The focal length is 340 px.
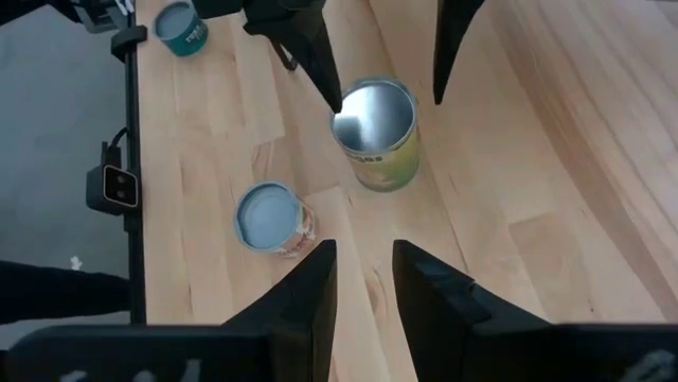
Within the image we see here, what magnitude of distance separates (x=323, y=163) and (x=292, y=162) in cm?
3.5

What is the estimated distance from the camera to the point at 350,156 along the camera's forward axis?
268mm

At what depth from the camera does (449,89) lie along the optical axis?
0.358 meters

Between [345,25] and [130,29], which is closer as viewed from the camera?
[345,25]

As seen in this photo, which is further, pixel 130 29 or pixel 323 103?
pixel 130 29

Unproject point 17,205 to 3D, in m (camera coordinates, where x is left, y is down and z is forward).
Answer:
(1.449, 0.055, 1.545)

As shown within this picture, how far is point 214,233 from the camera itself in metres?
0.375

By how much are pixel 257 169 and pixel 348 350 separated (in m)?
0.210

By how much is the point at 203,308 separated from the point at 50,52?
7.249 ft

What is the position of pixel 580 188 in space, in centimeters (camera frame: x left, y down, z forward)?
(-21.5, -0.4, 30.0)

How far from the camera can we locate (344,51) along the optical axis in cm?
40.6

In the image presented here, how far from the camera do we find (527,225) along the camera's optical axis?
0.301 metres

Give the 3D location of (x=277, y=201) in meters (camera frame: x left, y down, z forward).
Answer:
(0.054, 0.007, 0.312)

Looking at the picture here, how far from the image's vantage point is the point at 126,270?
395 millimetres

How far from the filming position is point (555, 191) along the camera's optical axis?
304 mm

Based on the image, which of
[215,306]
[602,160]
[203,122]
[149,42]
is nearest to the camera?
[602,160]

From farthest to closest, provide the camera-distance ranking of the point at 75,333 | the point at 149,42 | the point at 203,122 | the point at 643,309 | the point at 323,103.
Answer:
the point at 149,42 → the point at 203,122 → the point at 323,103 → the point at 643,309 → the point at 75,333

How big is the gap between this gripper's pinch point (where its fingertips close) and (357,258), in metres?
0.224

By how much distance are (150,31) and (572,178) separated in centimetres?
56.9

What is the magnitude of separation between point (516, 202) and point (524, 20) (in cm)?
20.1

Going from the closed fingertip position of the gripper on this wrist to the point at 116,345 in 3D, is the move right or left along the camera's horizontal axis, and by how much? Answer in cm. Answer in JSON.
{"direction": "left", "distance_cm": 3.3}

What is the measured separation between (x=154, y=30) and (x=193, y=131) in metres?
0.150

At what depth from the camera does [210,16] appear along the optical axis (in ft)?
0.597

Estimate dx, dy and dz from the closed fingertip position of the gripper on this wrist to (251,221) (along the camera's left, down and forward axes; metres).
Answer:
(0.088, 0.007, 0.205)

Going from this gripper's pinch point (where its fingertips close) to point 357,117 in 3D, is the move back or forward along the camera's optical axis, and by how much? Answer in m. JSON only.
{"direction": "forward", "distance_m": 0.148}

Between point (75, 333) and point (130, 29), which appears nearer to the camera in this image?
point (75, 333)

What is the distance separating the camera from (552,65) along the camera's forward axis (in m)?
0.339
